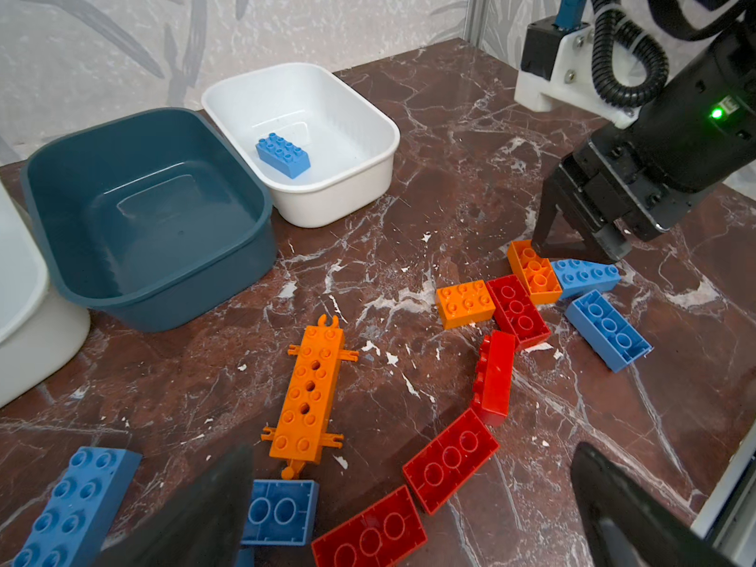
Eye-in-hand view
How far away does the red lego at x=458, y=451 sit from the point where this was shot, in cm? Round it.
about 22 centimetres
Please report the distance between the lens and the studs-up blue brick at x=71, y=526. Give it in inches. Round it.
about 8 inches
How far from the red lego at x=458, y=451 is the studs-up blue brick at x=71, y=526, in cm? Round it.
about 24 centimetres
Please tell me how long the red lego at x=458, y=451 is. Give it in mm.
about 64 millimetres
